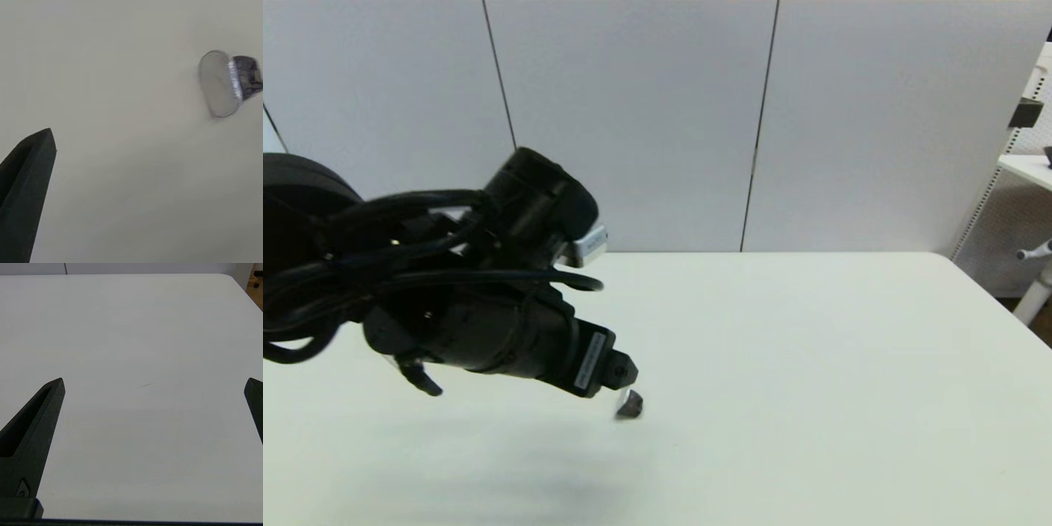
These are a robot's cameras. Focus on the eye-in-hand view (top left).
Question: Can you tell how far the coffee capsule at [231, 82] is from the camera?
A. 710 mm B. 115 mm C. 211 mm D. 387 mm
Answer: C

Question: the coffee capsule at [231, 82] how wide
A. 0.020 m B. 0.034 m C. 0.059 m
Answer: B

